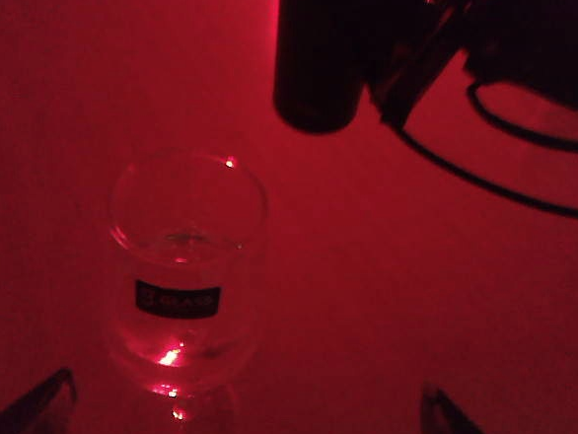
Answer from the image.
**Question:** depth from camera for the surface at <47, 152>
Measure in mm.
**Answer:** Roughly 476 mm.

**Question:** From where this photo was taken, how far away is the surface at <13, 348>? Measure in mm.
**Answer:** Somewhere near 337 mm.

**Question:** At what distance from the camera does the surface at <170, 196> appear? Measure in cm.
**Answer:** Its depth is about 18 cm.

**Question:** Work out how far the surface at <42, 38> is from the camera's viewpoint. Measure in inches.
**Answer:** Close to 24 in.

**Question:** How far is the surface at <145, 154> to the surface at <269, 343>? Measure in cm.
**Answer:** Best guess: 26 cm.

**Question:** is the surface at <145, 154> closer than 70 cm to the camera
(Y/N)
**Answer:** Y

